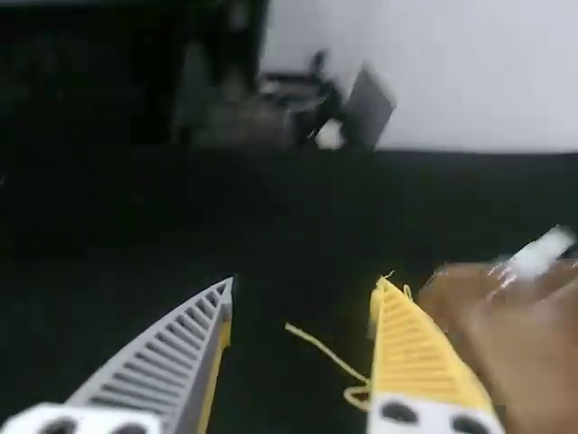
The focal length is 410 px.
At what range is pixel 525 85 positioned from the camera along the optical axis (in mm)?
831

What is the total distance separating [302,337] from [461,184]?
0.340 meters

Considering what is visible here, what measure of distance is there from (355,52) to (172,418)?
155.9cm

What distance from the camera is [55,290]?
37.2cm

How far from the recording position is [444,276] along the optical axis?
0.394 m

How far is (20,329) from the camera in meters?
0.345

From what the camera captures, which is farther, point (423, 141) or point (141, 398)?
point (423, 141)

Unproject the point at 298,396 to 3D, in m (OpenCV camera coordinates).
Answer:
(0.018, 0.153, 0.345)

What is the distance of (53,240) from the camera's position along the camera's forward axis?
0.408 metres

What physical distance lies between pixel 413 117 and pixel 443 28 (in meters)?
0.246

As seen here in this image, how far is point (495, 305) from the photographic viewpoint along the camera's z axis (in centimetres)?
42.9

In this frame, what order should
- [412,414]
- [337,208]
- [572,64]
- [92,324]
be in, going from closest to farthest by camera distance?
[412,414]
[92,324]
[337,208]
[572,64]

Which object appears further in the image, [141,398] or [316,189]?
[316,189]

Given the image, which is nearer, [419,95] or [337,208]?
[337,208]

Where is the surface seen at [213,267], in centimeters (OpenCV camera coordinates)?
(-6.5, 5.4, 41.7)

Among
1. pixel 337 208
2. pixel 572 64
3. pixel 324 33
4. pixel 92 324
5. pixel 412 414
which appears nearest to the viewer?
pixel 412 414

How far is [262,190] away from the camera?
50.2 cm

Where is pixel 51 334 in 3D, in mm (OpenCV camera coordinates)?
(-189, 101, 346)

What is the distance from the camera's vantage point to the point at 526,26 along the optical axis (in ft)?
2.671

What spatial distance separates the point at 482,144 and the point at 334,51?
0.867m

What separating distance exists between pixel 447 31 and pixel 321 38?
74.3 centimetres

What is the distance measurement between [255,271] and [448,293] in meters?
0.190

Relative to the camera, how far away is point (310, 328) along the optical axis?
0.389 metres
